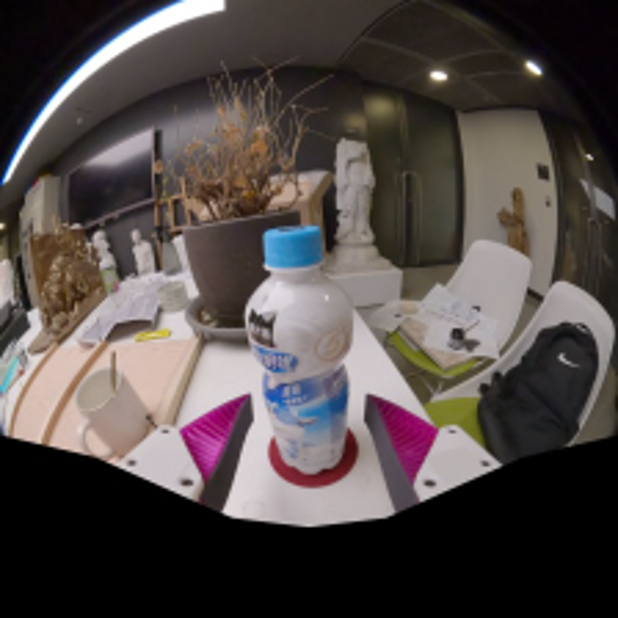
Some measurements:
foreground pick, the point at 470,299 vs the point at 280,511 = point at 280,511
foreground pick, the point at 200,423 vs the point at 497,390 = point at 200,423
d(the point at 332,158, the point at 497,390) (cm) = 257.7
